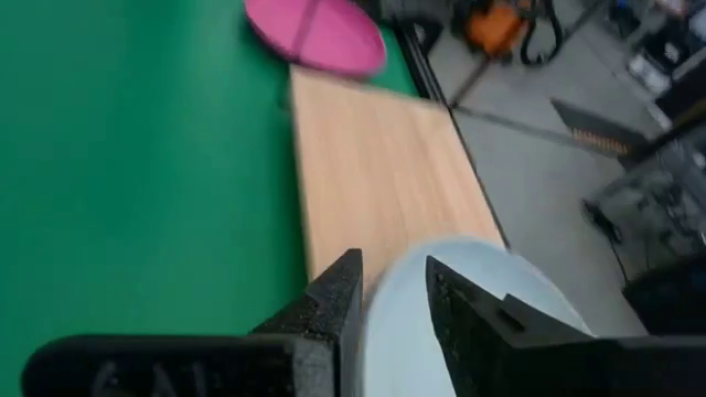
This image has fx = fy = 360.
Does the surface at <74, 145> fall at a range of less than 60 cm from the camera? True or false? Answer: True.
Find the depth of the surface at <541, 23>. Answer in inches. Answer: 132.8 in.
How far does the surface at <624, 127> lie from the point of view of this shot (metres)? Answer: 3.478 m.
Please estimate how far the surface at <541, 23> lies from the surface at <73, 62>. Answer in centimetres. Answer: 400.0 cm.
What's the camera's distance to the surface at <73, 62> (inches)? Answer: 11.7 in.
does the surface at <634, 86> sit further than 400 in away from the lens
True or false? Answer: False.
